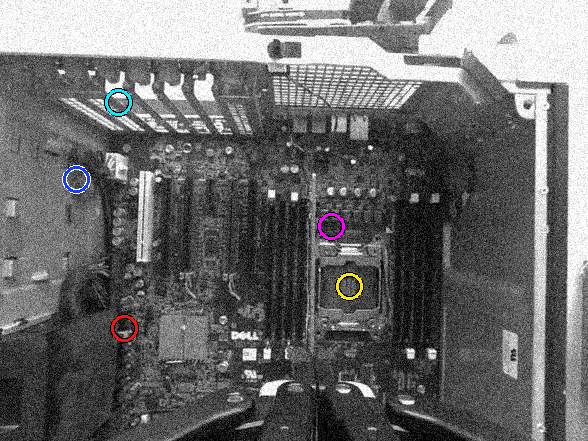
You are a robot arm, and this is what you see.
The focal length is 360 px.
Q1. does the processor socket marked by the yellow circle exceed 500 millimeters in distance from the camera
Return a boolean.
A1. false

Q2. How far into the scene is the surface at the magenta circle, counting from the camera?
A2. Around 354 millimeters.

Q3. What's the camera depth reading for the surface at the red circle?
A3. Its depth is about 346 millimeters.

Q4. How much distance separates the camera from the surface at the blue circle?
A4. 301 millimeters.

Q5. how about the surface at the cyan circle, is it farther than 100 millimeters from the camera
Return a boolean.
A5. true

